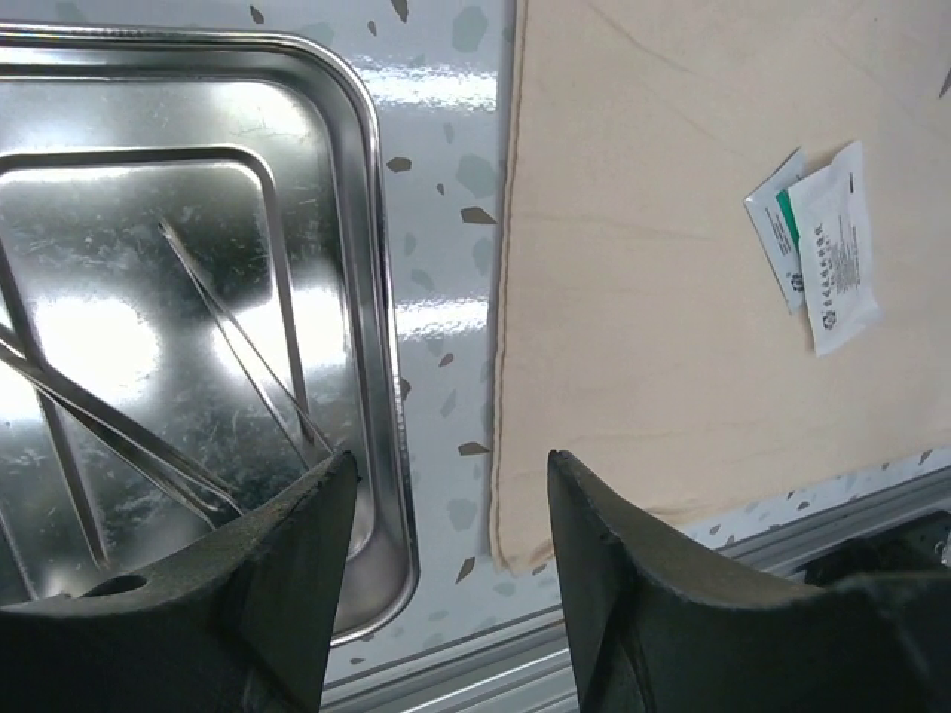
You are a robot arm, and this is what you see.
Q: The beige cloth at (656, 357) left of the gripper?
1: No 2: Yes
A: 1
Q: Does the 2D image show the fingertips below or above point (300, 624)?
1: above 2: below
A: 1
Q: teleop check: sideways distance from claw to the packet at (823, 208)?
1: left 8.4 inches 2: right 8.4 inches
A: 2
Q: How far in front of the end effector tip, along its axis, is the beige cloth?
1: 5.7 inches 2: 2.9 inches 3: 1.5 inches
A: 1
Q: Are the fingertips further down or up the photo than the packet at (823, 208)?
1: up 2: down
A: 2
